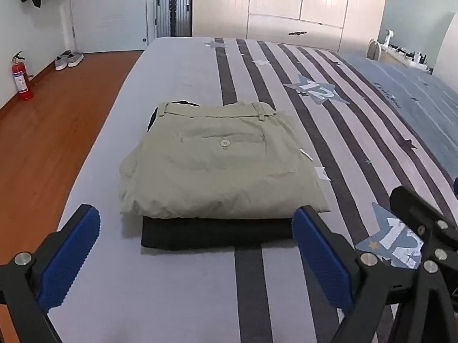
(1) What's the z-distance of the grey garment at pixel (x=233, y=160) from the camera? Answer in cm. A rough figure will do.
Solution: 35 cm
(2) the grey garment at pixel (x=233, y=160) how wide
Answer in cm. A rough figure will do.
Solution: 29 cm
